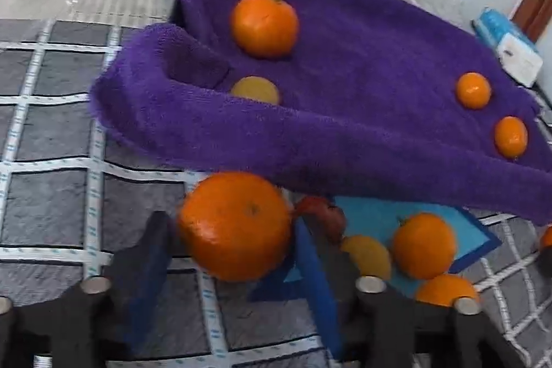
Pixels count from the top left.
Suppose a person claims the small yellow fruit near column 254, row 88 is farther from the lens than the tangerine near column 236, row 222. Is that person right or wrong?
Right.

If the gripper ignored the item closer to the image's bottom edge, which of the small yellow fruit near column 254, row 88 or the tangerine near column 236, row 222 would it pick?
The small yellow fruit.

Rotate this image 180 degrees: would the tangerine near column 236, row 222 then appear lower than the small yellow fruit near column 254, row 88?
No.

